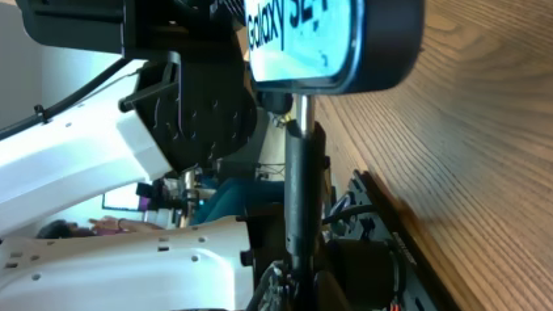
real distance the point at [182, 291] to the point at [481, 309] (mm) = 232
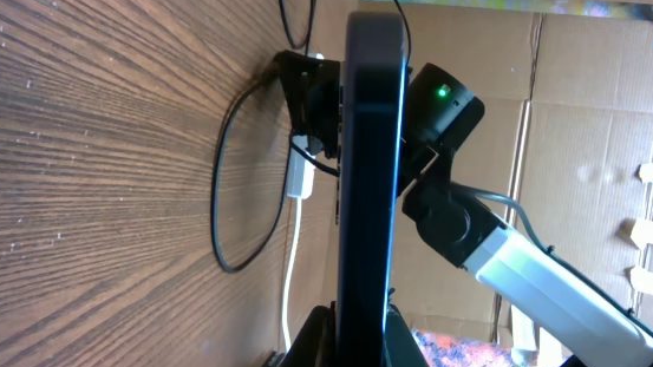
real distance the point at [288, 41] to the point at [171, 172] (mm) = 271
